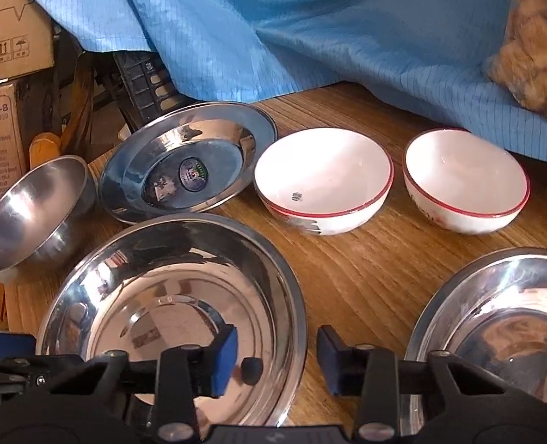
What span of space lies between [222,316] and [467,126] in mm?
206

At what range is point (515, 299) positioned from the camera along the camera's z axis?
0.475 ft

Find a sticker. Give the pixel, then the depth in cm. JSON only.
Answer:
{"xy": [194, 176], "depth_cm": 28.8}

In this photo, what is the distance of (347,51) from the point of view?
26.6cm

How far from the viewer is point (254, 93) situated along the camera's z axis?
1.172ft

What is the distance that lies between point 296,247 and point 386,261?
0.191ft

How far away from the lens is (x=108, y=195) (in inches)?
10.28

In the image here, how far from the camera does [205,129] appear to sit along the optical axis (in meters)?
0.316

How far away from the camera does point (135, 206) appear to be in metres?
0.260

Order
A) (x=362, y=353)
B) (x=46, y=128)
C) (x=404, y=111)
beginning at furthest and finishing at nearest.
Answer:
(x=46, y=128) → (x=404, y=111) → (x=362, y=353)

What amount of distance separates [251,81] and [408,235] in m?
0.246

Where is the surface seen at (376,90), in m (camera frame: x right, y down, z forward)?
(0.089, -0.117, 0.276)

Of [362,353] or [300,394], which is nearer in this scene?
[362,353]

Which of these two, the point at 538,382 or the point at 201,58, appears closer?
the point at 538,382

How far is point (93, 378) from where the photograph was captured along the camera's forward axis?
0.242 feet

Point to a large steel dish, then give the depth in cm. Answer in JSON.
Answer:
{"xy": [174, 298], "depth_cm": 18.7}

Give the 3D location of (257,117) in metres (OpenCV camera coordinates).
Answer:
(-0.014, -0.092, 0.291)

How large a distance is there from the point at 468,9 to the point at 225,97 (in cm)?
25.9

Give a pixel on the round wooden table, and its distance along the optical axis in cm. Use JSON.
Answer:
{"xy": [369, 262], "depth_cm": 20.2}

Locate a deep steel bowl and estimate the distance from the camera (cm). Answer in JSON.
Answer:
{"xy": [36, 215], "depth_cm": 25.5}

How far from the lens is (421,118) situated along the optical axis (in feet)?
0.960
